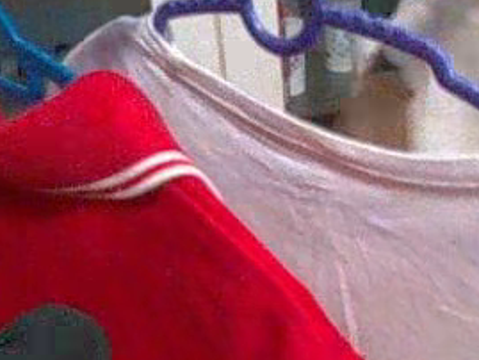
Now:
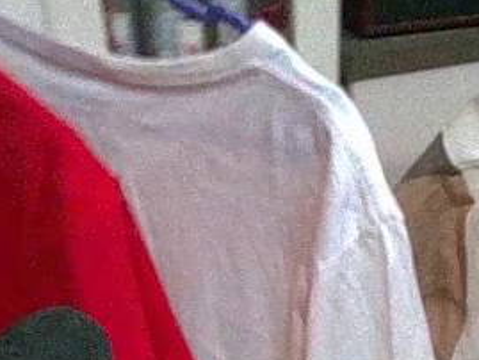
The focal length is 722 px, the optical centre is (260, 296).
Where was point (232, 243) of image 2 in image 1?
out of view
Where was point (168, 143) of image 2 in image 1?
[404, 251]
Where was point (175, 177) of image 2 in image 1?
[407, 291]
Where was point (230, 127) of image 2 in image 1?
out of view
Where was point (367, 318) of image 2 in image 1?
out of view
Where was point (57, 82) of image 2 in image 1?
[265, 160]
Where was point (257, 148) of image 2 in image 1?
out of view
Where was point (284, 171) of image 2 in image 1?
out of view
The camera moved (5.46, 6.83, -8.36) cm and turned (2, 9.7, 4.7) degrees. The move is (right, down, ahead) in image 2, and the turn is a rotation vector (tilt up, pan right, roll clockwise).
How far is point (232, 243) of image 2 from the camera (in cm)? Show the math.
Same point in image 1: out of view, so can't triangulate
Estimated depth ≈ 39.0 cm
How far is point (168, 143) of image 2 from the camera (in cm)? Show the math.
Same point in image 1: (404, 251)
Lens distortion: small
With the camera's turn undone = (404, 251) rotated by (-2, -9.7, -4.7) degrees = (277, 270)
Shift in y = 270 − 143 = 127 px
Pixels from centre = 270 − 296 = -26 px
Depth = (focal length × move down − pixels from centre × move ahead) / shift = (722 × 6.83 − (-26) × (-8.36)) / 127 = (4931.26 − 217.36) / 127 = 4713.9 / 127 = 37.1 cm
